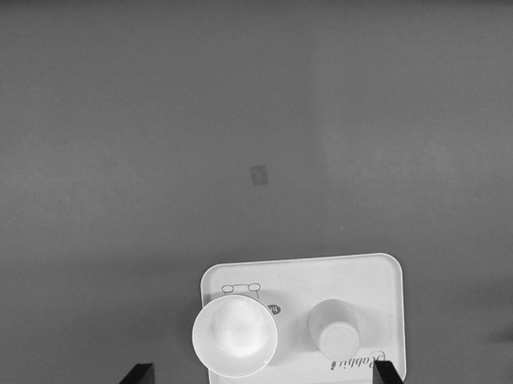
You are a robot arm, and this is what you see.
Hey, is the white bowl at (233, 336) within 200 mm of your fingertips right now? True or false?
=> False
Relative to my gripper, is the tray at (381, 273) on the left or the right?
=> Right
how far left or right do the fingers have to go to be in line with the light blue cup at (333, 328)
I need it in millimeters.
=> Right by 68 mm
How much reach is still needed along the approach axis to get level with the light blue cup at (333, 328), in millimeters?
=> 309 mm
